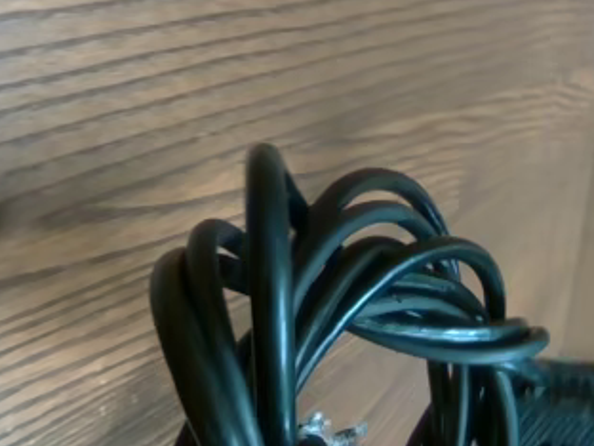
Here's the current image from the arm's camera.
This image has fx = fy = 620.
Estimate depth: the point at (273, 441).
8.5 centimeters
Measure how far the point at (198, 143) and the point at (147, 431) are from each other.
9.8 centimeters
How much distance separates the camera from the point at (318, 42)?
25.0 centimeters
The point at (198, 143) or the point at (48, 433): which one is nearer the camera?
The point at (48, 433)
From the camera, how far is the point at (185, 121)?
19.5 centimeters
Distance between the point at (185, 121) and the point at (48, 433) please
10.1 centimeters
